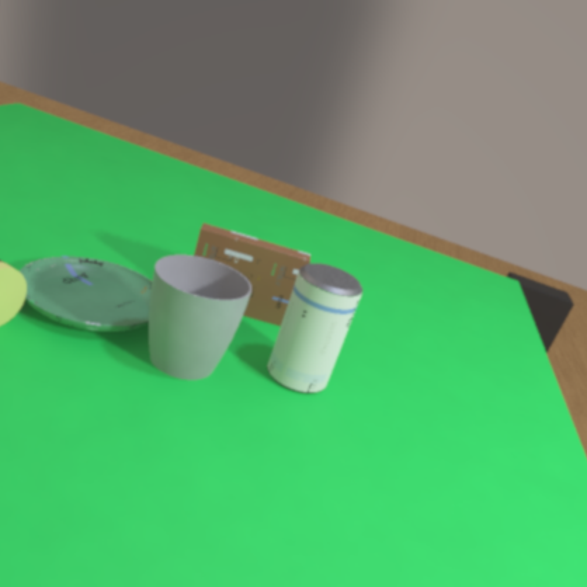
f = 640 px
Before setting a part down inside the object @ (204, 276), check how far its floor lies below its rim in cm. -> 9.2
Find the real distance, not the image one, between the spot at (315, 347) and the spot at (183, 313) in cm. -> 13.8
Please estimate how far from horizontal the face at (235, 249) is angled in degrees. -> 90
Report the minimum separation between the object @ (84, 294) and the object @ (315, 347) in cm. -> 12.4
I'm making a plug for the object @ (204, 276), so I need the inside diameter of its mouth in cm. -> 8.9
